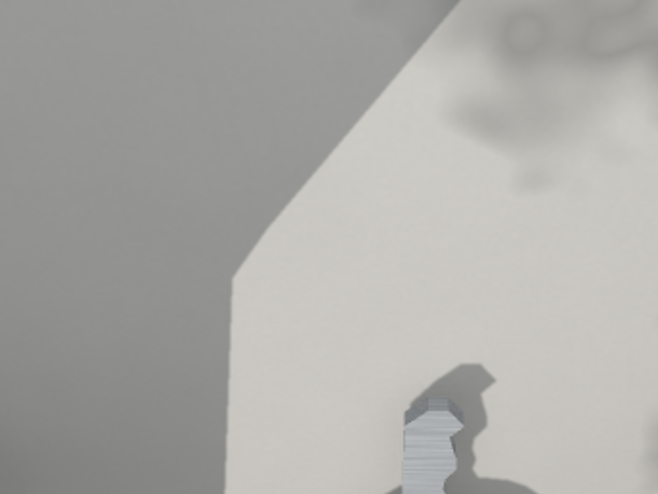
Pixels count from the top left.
What's the depth to pixel (x=18, y=313)? Give it in cm.
Answer: Roughly 10.5 cm from the viewpoint.
What depth does the camera see pixel (x=392, y=68) at? Give it in cm.
Answer: Roughly 8.2 cm from the viewpoint.
So how far away from us is pixel (x=487, y=66) in this picture? Give it in cm.
Answer: Estimated at 8.2 cm.
Find the distance between pixel (x=278, y=255) and the camera. Give it in cm.
Answer: The depth is 9.8 cm.
Depth reading at pixel (x=577, y=211)? Give it in cm.
Answer: That's 9.2 cm.
Are the camera and pixel (x=442, y=296) separated by more than 4.1 cm? Write 1 for yes and 0 for no.
Answer: 1
how far pixel (x=278, y=255) from pixel (x=471, y=437)
Give it in cm.
Answer: 3.9 cm
Camera distance of pixel (x=471, y=437)? Give it in cm.
Answer: I'd say 11.6 cm.
